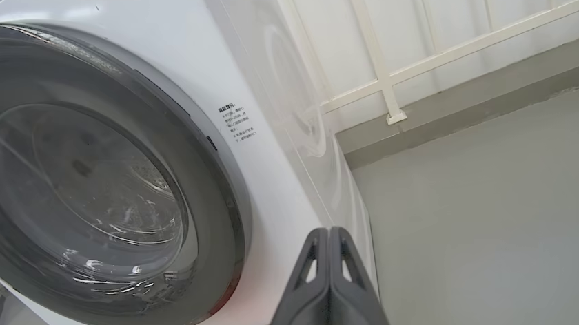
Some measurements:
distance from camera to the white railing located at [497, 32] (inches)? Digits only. 40.8
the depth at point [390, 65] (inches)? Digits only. 47.2
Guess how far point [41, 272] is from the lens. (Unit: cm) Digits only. 54.7
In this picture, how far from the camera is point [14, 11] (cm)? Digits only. 38.8
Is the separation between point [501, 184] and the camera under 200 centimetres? Yes
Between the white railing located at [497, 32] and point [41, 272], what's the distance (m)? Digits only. 1.303
